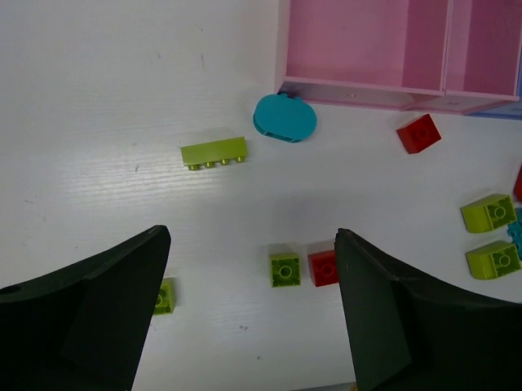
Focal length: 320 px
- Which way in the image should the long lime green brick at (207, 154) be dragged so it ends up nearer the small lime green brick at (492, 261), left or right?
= right
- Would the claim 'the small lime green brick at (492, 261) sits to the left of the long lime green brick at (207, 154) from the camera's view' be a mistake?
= yes
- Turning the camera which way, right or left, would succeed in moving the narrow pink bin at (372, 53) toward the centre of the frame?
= right
